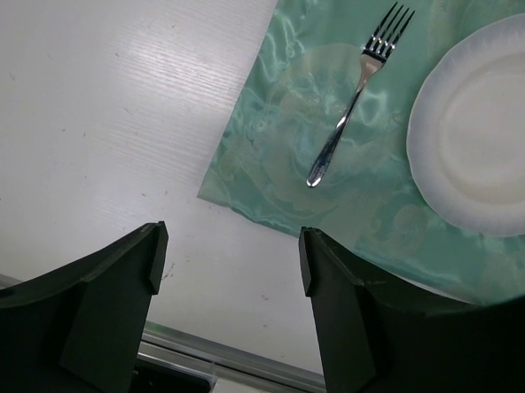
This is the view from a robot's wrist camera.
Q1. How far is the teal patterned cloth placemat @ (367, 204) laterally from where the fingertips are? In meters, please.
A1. right: 0.139 meters

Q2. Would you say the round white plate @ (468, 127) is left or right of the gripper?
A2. right

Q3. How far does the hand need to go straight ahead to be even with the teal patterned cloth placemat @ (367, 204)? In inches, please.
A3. approx. 6.0 inches

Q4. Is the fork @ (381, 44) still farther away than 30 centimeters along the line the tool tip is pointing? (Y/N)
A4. N

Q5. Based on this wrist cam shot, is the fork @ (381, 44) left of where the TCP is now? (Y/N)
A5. N

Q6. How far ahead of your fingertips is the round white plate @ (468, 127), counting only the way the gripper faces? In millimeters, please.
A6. approx. 198 millimeters

